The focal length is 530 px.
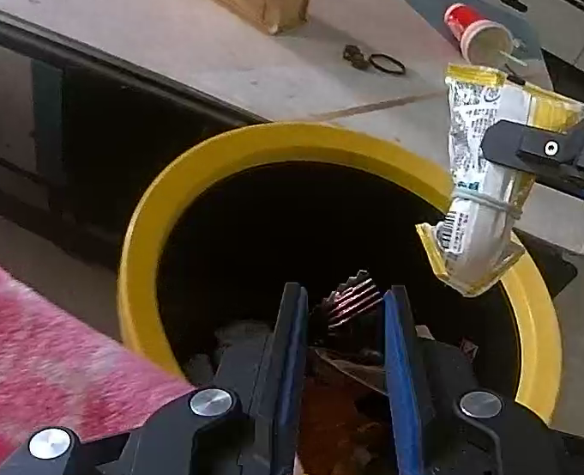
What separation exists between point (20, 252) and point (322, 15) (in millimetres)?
621

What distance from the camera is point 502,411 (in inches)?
2.98

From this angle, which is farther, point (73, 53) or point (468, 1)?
point (468, 1)

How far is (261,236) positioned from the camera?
1.353ft

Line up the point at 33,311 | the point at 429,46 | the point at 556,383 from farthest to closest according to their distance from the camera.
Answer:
the point at 429,46 > the point at 556,383 > the point at 33,311

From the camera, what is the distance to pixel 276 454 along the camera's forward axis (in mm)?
77

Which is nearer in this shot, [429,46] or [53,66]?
[53,66]

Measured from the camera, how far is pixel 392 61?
0.663 meters

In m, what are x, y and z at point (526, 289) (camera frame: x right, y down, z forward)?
(0.158, 0.038, 0.335)

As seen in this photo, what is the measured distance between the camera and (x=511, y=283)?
346 mm

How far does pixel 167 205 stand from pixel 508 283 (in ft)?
0.766

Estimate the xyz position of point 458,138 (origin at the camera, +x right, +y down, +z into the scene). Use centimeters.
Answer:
(7.6, -4.4, 23.0)

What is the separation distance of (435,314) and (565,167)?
254 mm

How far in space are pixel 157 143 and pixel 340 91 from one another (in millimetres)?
213

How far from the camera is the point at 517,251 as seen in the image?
8.78 inches

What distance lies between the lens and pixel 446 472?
0.229ft

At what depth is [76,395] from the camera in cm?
16.4

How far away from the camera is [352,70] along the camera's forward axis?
619mm

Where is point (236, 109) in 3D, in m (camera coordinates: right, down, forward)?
(-0.056, -0.125, 0.508)

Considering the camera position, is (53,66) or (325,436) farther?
(53,66)

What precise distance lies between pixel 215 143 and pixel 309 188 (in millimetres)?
85

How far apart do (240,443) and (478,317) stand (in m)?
0.323

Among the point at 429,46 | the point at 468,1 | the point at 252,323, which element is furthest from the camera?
the point at 468,1
